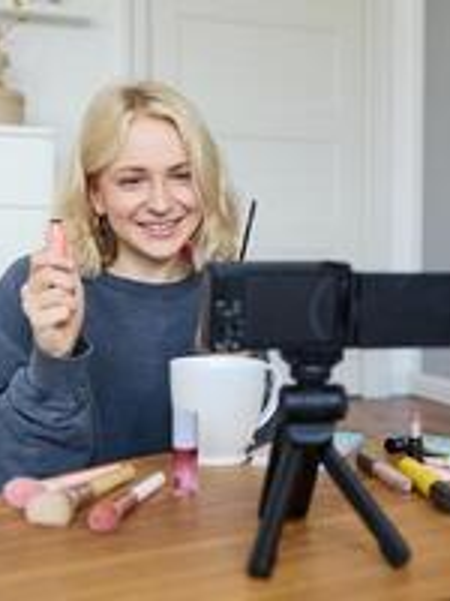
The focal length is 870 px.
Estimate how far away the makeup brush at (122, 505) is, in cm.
55.1
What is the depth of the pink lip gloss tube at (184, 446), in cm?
64.2
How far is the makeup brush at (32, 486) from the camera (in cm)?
57.5
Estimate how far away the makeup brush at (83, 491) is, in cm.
54.1
